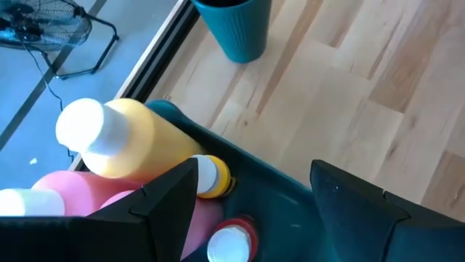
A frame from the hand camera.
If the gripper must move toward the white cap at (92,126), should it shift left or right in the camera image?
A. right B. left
B
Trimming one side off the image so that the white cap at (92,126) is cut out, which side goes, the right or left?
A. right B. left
B
